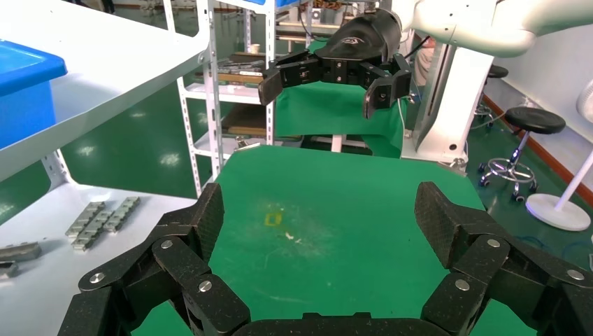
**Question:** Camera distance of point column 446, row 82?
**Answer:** 1629 millimetres

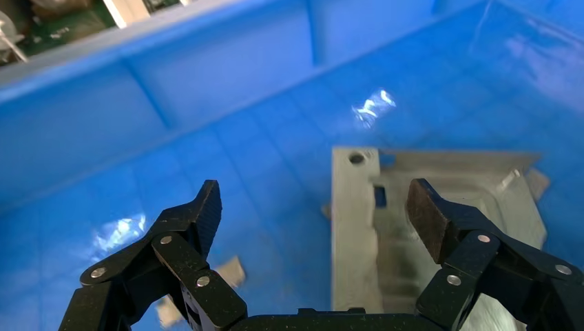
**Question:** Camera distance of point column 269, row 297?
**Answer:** 199 millimetres

